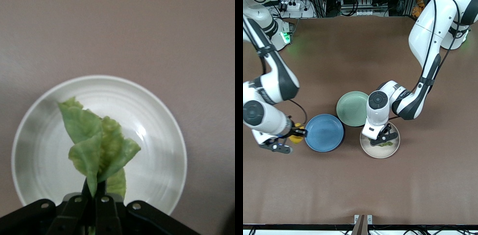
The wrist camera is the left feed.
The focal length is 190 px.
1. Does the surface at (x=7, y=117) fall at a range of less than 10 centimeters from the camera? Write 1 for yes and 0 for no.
0
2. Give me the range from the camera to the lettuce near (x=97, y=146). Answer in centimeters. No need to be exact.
approx. 14 centimeters
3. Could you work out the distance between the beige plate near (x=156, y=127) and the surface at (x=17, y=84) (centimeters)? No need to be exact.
approx. 18 centimeters
